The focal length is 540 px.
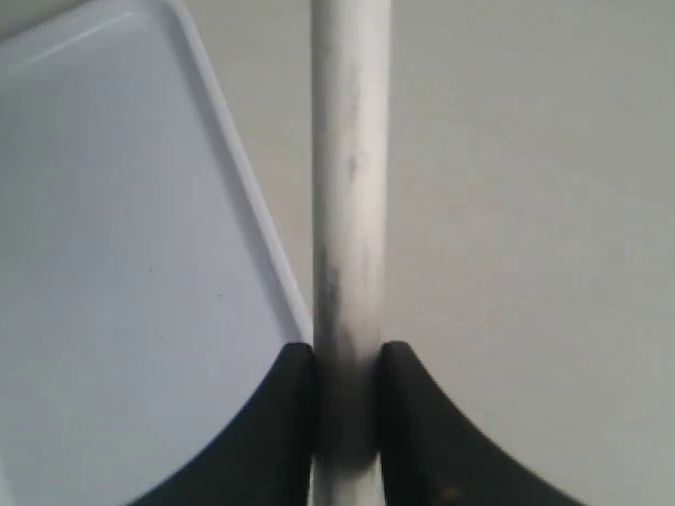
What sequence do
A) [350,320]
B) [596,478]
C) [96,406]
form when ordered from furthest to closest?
[96,406] > [596,478] > [350,320]

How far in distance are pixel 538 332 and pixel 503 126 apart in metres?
0.10

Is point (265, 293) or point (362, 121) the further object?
point (265, 293)

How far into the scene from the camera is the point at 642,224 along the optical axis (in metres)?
0.25

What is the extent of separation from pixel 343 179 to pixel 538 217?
7.22 inches

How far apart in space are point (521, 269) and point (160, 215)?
0.587ft

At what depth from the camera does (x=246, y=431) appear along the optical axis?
0.08m

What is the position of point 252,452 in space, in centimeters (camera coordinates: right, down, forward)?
(-1.2, 2.7, 7.7)

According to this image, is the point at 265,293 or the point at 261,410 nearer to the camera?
the point at 261,410

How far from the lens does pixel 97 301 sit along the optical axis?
0.918 ft

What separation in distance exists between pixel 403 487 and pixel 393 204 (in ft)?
0.61

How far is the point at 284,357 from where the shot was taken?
10.8 centimetres

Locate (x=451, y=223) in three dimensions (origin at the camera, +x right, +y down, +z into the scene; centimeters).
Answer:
(5.4, -1.4, 25.8)

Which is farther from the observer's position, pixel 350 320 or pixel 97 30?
pixel 97 30

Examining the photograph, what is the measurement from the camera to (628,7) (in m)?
0.25

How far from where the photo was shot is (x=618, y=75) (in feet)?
0.82

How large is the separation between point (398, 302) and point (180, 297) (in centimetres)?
10.9

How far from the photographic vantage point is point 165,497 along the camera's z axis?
6.5 centimetres

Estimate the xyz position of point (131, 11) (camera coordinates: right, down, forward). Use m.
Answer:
(-0.106, -0.125, 0.280)

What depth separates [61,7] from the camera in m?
0.29

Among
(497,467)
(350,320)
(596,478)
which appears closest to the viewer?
(497,467)

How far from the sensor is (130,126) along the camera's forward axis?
0.28m

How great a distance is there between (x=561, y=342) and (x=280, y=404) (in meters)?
0.20
